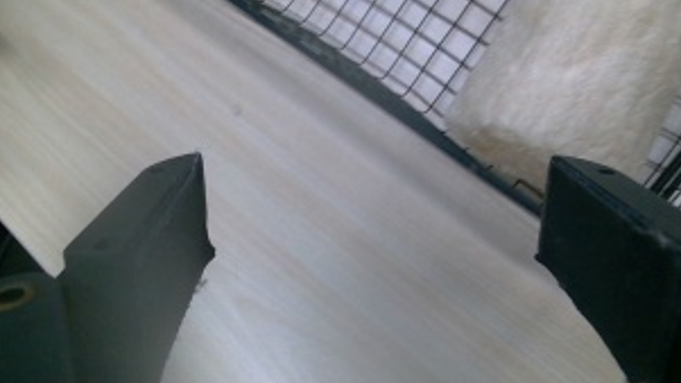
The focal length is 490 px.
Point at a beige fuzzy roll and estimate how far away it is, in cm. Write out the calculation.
Pixel: (575, 80)
Endpoints: (503, 23), (671, 103)
Size in pixels = √((671 − 503)² + (103 − 23)²) = 186 px
Actual size ≈ 5.8 cm
Distance from the camera = focal length × actual size ÷ size in pixels = 490 × 5.8 ÷ 186 = 15.3 cm
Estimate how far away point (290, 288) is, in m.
0.24
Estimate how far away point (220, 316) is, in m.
0.25
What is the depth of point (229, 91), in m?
0.27
